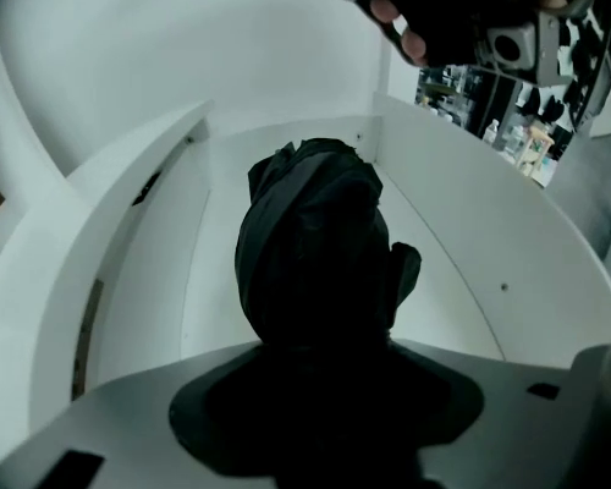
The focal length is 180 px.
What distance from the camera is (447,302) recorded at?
0.282 meters

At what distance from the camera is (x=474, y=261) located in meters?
0.278

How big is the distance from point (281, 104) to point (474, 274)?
2.020 feet

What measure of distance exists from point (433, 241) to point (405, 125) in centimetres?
31.3

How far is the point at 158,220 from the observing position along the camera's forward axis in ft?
0.998

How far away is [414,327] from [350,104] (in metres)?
0.599

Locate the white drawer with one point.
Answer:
(512,262)

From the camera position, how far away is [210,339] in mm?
284

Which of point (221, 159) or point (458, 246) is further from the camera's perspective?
point (221, 159)

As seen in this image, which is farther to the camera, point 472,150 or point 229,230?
point 229,230

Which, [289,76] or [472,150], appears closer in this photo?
[472,150]

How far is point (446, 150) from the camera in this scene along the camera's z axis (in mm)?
298

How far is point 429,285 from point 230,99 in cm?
63.7

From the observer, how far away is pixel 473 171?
0.249 m

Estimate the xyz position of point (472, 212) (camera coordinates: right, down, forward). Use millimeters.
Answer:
(319, -64, 271)

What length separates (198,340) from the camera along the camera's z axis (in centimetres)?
28.4

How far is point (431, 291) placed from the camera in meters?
0.300

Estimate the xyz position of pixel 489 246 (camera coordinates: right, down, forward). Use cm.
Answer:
(33.3, 0.3, 24.2)
